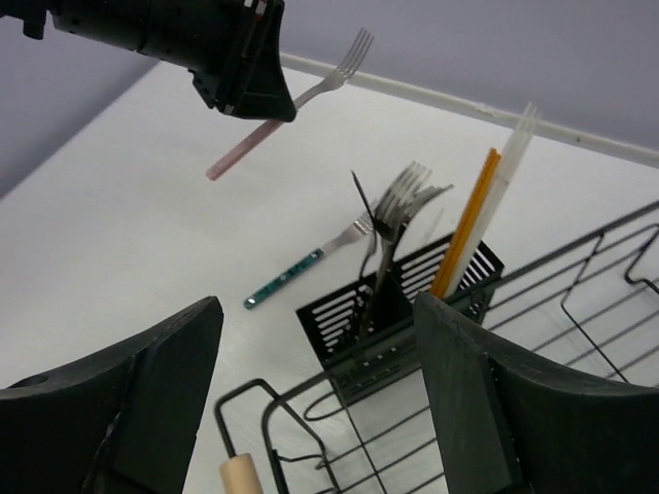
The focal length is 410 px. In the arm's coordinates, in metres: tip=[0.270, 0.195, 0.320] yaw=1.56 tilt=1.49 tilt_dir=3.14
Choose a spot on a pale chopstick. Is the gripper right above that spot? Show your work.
Pale chopstick: at (507, 170)
Spot straight below the gripper: (363, 445)
Error right in the picture ~ 0.120 m
Error up in the picture ~ 0.136 m
Picture right, in the arm's axes = (cos(yaw), sin(yaw)) = (cos(1.56), sin(1.56)) = (0.011, 1.000)
Picture up, in the arm's axes = (-sin(yaw), cos(yaw)) = (-1.000, 0.011)
Move = error right * picture right + error up * picture up = 0.120 * (0.011, 1.000) + 0.136 * (-1.000, 0.011) = (-0.135, 0.121) m
Target = tip + move = (0.270, 0.195) + (-0.135, 0.121) = (0.135, 0.316) m
Distance to move = sqrt((-0.135)**2 + 0.121**2) = 0.181 m
Lined up (within 0.02 m)? 0.181 >= 0.02, so no
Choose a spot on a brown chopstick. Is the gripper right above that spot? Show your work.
Brown chopstick: at (469, 220)
Spot straight below the gripper: (363, 445)
Error right in the picture ~ 0.097 m
Error up in the picture ~ 0.123 m
Picture right, in the arm's axes = (cos(yaw), sin(yaw)) = (cos(1.56), sin(1.56)) = (0.011, 1.000)
Picture up, in the arm's axes = (-sin(yaw), cos(yaw)) = (-1.000, 0.011)
Move = error right * picture right + error up * picture up = 0.097 * (0.011, 1.000) + 0.123 * (-1.000, 0.011) = (-0.122, 0.098) m
Target = tip + move = (0.270, 0.195) + (-0.122, 0.098) = (0.148, 0.293) m
Distance to move = sqrt((-0.122)**2 + 0.098**2) = 0.156 m
Lined up (within 0.02 m)? 0.156 >= 0.02, so no
